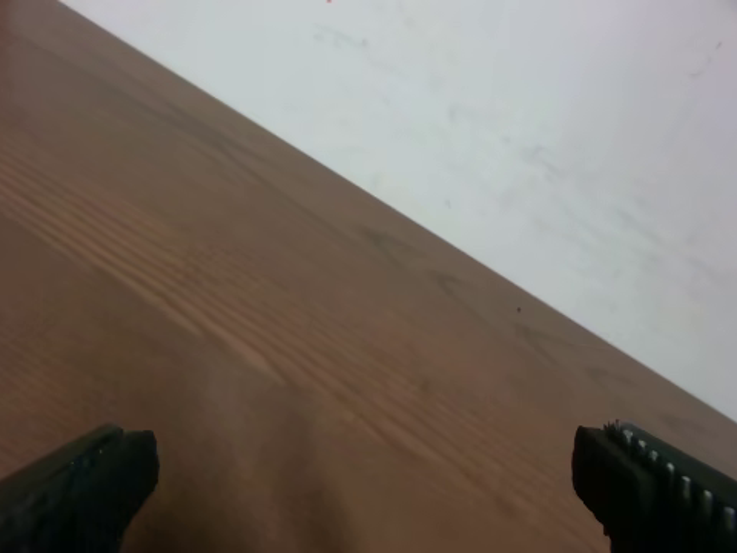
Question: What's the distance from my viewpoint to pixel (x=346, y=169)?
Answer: Its depth is about 610 millimeters.

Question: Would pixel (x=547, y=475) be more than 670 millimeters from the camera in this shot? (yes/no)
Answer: no

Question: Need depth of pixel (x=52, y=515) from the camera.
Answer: About 70 millimeters.

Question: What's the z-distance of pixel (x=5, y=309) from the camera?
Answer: The depth is 261 millimeters.

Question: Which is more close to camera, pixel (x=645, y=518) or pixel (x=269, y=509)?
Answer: Pixel (x=645, y=518) is nearer.

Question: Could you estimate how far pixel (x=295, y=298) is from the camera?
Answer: About 391 millimeters from the camera.

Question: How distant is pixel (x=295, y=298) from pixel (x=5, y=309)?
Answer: It's about 188 millimeters.

